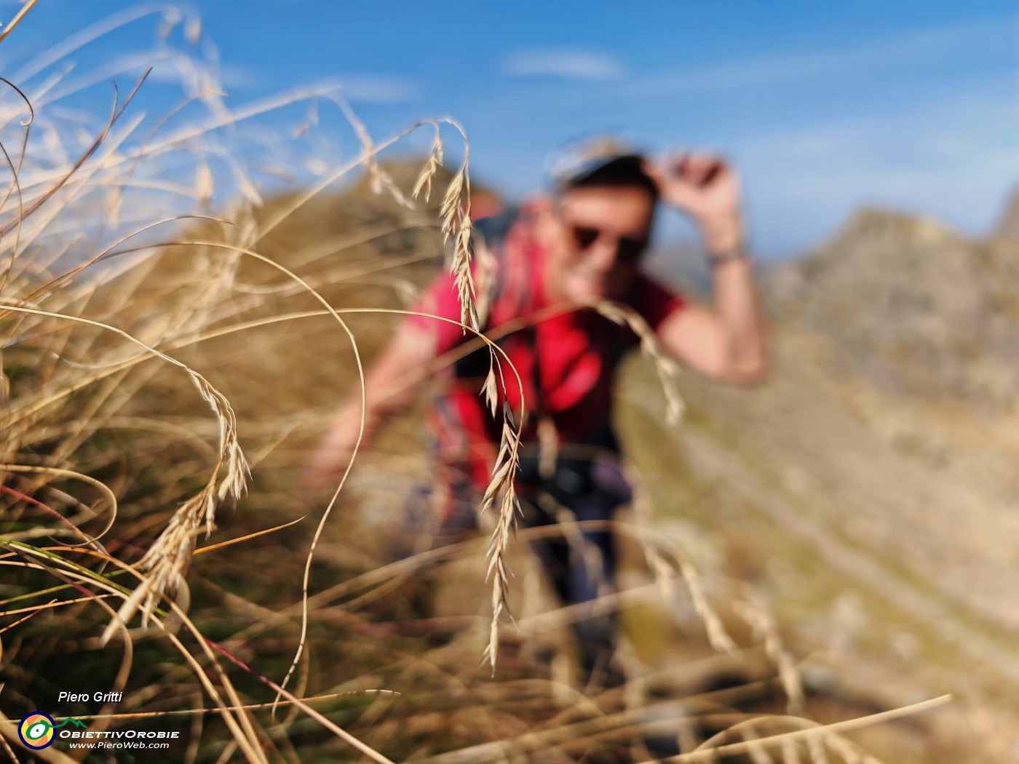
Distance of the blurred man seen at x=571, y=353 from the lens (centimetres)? Around 142.4 cm.
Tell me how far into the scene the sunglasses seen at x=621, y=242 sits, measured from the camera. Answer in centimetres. The sunglasses seen at x=621, y=242 sits about 145.6 cm away.
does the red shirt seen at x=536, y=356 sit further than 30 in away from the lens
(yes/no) yes
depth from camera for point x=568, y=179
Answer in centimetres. I'd say 147.5 cm.
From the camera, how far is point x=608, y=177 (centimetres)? Maybe 143.4 cm.
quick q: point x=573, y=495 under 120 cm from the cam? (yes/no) no
